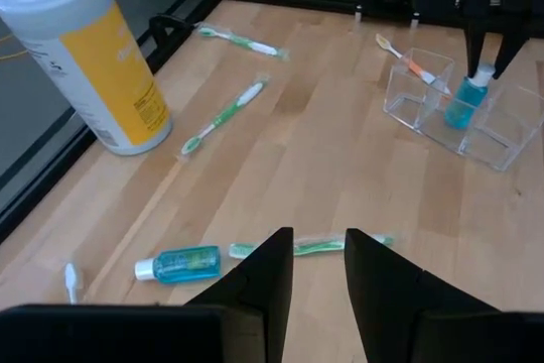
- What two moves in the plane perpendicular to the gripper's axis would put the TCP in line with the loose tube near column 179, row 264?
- left by 12.7 centimetres, down by 14.6 centimetres
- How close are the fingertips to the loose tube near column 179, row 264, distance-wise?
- 28.2 centimetres
